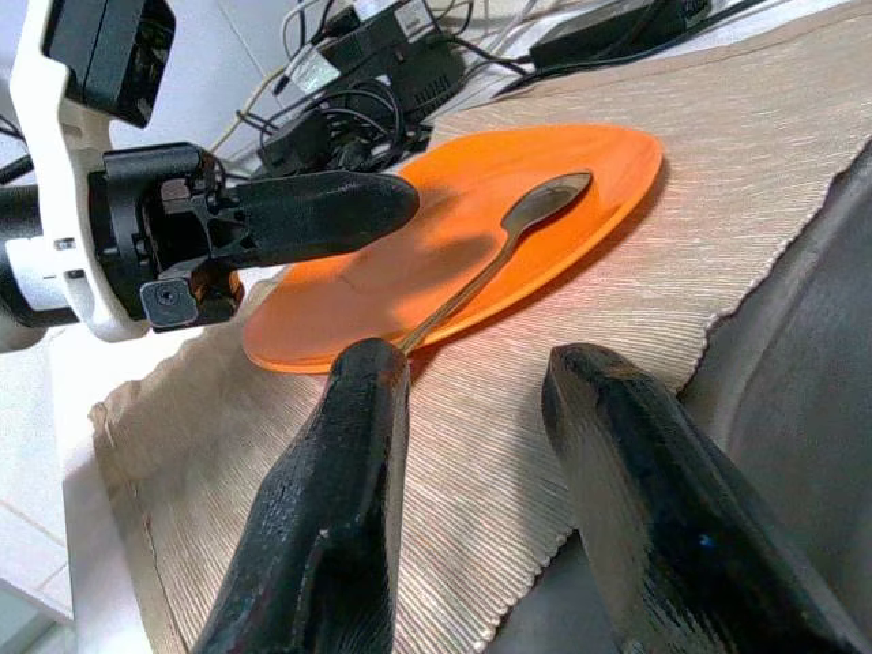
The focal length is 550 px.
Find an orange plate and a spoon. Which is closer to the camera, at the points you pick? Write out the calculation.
Orange plate: at (374, 292), depth ≈ 30.7 cm
Spoon: at (555, 194), depth ≈ 27.5 cm
Depths: 27.5 < 30.7
Closer: spoon
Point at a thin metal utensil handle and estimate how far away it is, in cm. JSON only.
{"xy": [413, 339], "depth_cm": 22.5}
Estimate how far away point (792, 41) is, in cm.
30.1
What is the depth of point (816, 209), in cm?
18.5
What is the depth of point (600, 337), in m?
0.190
